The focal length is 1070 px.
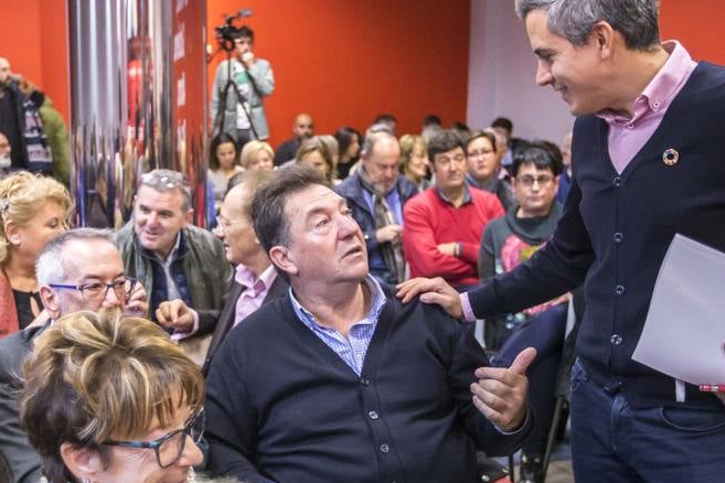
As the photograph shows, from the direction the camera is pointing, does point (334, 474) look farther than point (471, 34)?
No

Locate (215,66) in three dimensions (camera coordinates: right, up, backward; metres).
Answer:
(-1.43, 1.69, -10.44)

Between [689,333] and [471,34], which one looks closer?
[689,333]

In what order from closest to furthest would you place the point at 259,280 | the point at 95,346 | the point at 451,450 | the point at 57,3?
the point at 95,346
the point at 451,450
the point at 259,280
the point at 57,3

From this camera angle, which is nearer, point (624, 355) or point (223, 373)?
point (624, 355)

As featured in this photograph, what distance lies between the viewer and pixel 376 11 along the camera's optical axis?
40.2 feet

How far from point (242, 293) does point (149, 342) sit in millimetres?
1638

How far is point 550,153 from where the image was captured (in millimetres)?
4537

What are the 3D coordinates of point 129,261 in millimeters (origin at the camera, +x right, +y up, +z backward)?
(-728, -62, -3302)

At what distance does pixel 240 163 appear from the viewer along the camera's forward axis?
8.09 metres

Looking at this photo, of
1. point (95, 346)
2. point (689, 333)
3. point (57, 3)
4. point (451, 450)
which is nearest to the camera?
point (95, 346)

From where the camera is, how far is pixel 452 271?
500 centimetres

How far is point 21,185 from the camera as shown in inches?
124

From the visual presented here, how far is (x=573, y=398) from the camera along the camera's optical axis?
210 centimetres

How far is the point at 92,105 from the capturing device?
3314 millimetres

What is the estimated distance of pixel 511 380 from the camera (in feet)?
6.72

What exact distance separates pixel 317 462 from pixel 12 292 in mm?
1376

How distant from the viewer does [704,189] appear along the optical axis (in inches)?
72.1

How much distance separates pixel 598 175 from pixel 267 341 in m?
0.73

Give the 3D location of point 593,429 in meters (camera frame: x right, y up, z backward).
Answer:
(0.42, -0.35, -2.02)

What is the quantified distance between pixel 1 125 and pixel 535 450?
5289 millimetres

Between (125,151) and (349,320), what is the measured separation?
1377mm

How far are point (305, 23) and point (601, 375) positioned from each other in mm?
10276
